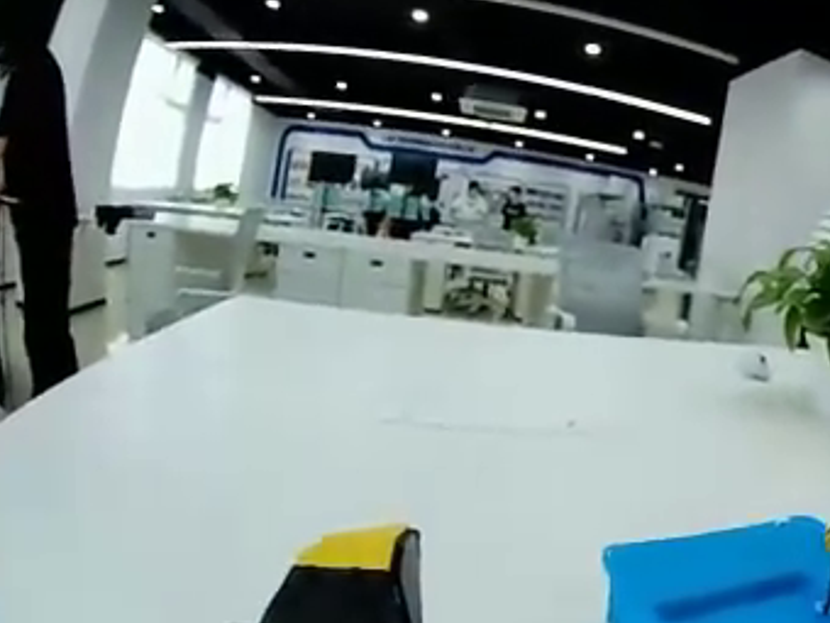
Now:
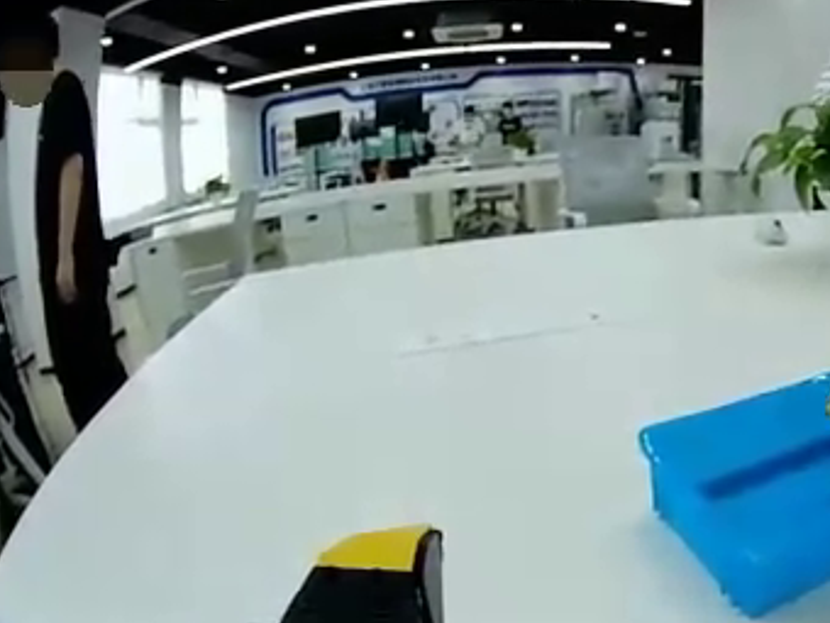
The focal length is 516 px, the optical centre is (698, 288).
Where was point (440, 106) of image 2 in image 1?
[452, 176]
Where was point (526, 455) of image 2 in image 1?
[487, 547]
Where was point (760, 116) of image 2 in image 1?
[758, 246]
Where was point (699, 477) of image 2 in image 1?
[657, 598]
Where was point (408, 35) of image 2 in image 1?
[436, 98]
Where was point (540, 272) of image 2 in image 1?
[524, 368]
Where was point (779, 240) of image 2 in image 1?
[762, 376]
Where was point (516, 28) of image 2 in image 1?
[539, 115]
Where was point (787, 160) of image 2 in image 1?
[780, 300]
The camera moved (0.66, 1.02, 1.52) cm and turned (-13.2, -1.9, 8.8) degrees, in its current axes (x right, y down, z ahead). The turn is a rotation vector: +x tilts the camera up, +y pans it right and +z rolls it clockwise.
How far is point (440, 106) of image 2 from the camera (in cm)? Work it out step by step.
Same point in image 1: (452, 176)
Lens distortion: too large to triangulate
Estimated depth: about 437.5 cm
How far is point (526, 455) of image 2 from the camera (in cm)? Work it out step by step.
Same point in image 1: (487, 547)
Lens distortion: too large to triangulate
Estimated depth: about 34.0 cm
